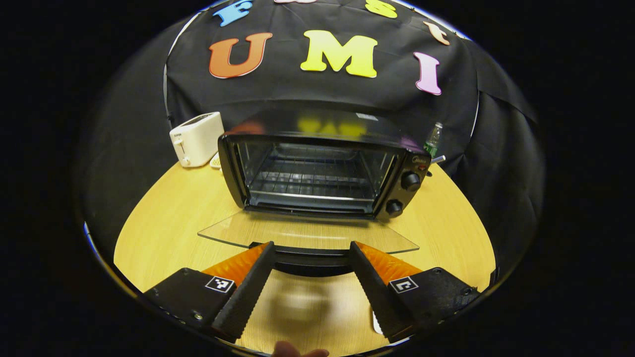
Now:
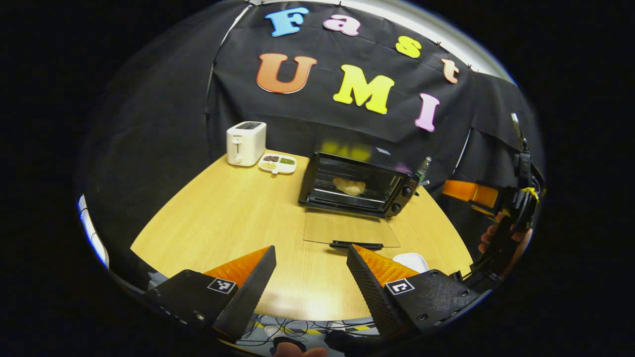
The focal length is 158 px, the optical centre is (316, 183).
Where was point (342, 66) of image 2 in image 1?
[305, 33]
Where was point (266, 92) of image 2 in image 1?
[221, 80]
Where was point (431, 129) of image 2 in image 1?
[438, 92]
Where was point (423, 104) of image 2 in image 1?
[421, 64]
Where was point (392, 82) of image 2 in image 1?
[374, 41]
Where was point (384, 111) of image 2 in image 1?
[372, 74]
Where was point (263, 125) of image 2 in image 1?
[213, 115]
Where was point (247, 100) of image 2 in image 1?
[203, 93]
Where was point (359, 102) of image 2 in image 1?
[336, 67]
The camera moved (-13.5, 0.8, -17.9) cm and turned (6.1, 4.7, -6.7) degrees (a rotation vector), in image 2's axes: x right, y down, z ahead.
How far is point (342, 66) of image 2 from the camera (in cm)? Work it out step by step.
In image 1: (305, 33)
Lens distortion: too large to triangulate
Depth ≈ 61.5 cm
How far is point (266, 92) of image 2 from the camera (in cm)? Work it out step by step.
In image 1: (221, 80)
Lens distortion: too large to triangulate
Depth ≈ 65.6 cm
